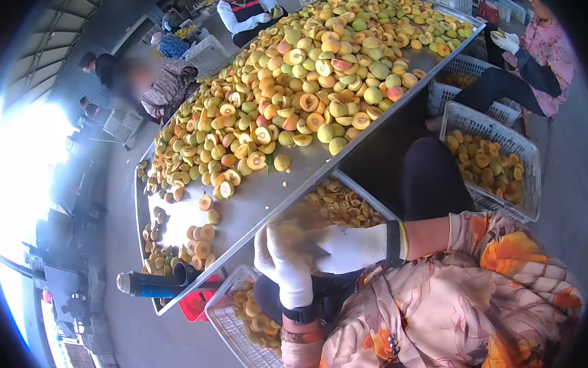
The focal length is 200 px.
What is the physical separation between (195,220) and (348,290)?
0.655 m

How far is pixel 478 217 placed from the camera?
0.216m

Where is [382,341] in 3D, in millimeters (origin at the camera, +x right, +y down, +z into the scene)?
(112, 199, 182)

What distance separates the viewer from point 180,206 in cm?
84.2

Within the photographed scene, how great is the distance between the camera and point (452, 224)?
23.5 cm

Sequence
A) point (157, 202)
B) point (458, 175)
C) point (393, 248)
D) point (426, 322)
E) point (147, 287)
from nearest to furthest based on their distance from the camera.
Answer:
point (426, 322) → point (393, 248) → point (458, 175) → point (147, 287) → point (157, 202)

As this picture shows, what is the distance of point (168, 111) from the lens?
118.1 cm

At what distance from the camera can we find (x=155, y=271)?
0.704 m

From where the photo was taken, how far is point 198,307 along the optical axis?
2.841 ft

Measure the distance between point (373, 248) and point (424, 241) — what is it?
82 millimetres

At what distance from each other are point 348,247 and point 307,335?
17.7 centimetres

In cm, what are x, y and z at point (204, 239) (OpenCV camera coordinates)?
(-33.1, 20.2, 67.9)

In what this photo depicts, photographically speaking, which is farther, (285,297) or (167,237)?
(167,237)

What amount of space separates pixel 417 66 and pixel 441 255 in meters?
0.821

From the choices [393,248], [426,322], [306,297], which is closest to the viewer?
[426,322]

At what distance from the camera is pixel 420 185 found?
0.426 meters

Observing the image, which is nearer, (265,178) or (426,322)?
(426,322)

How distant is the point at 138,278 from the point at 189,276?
20.7cm

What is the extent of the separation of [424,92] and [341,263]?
3.643ft

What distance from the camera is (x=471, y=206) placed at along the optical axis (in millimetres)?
355

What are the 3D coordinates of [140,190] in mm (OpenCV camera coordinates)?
(-1028, 31, 1079)

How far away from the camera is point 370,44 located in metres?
0.552

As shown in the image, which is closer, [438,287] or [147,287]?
[438,287]
